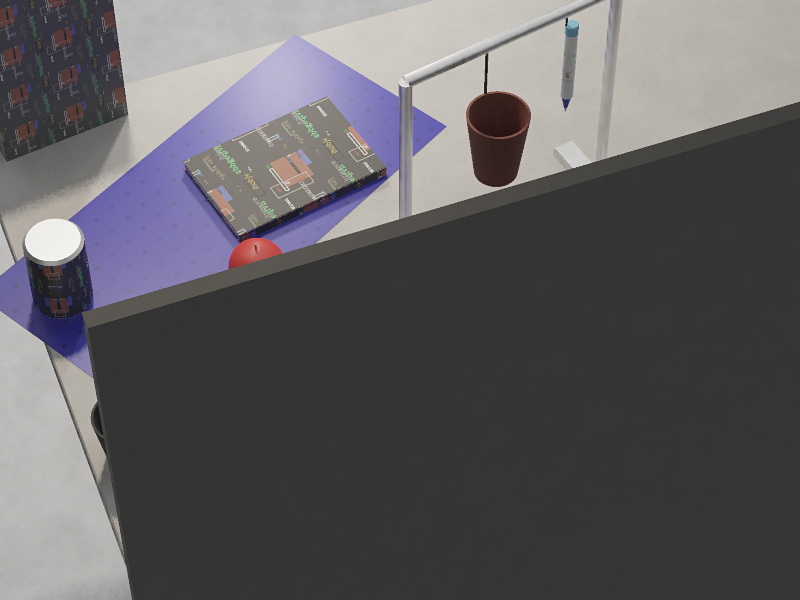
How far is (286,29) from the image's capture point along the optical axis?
4.39 metres

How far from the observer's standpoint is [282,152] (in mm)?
2979

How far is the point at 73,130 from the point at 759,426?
965 millimetres

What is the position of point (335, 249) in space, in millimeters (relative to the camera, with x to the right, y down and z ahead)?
(-62, -48, 2211)

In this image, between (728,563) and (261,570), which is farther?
(728,563)

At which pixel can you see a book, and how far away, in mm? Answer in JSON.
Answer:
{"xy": [284, 168], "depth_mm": 2962}

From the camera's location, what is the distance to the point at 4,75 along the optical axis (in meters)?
2.88

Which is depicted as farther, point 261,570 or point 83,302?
point 83,302

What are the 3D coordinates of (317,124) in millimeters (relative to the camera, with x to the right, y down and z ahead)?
(-107, -228, 3010)

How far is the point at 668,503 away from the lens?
280.9 centimetres

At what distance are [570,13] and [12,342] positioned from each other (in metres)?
1.58

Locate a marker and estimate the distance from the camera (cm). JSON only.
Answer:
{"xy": [569, 62], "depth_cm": 271.9}

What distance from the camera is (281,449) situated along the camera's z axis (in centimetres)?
241.7

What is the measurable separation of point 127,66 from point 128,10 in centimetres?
14.9

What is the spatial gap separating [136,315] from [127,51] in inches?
88.82

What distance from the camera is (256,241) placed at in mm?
2822

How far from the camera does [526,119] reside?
2.68m

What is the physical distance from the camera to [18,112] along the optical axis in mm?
2936

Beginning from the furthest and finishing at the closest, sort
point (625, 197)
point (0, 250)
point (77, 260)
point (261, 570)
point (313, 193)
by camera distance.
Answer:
point (0, 250) > point (313, 193) > point (77, 260) > point (261, 570) > point (625, 197)
